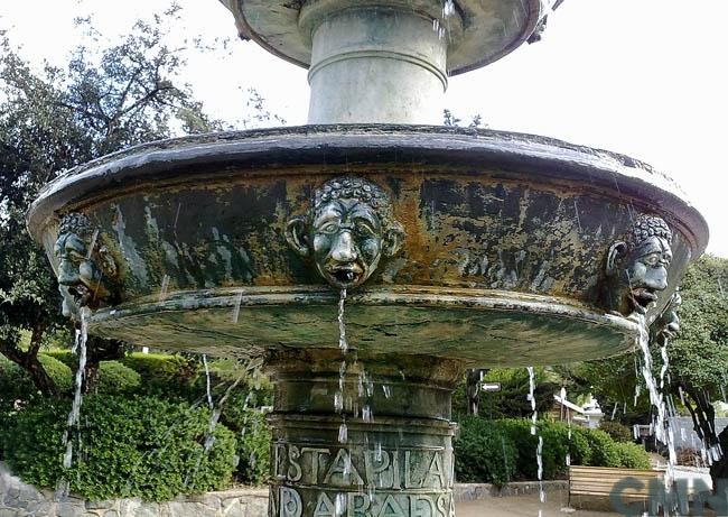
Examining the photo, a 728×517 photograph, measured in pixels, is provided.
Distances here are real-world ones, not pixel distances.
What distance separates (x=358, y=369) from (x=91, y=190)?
48.6 inches

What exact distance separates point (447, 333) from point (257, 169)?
0.80 meters

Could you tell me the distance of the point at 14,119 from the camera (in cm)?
1012

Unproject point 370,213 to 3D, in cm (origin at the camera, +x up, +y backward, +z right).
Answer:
(11, -182, 2)

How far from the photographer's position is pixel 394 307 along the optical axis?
1.95 meters

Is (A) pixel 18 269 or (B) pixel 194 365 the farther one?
(B) pixel 194 365

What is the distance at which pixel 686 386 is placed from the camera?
1210 centimetres

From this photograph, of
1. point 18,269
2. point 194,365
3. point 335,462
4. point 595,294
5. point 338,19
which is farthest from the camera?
point 194,365

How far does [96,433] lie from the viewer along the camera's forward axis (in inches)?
311

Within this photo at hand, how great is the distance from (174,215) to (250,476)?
7.71 metres

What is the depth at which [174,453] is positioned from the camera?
827 centimetres

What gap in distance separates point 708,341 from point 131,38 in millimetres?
10882

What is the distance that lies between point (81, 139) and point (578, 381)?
43.9 feet

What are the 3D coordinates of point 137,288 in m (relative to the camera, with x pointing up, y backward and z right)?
(-0.09, -2.21, -0.71)

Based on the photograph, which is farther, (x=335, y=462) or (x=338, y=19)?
(x=338, y=19)

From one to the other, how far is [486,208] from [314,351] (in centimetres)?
120

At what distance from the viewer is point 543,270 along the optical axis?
80.2 inches

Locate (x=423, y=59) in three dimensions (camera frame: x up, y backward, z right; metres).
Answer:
(0.92, -3.29, 0.28)

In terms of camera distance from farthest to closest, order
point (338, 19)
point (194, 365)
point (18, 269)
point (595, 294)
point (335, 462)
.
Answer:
point (194, 365) → point (18, 269) → point (338, 19) → point (335, 462) → point (595, 294)

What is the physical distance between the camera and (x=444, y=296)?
194cm

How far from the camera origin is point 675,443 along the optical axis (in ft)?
93.6

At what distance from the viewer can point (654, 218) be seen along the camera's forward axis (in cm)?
214

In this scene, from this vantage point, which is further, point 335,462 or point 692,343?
point 692,343
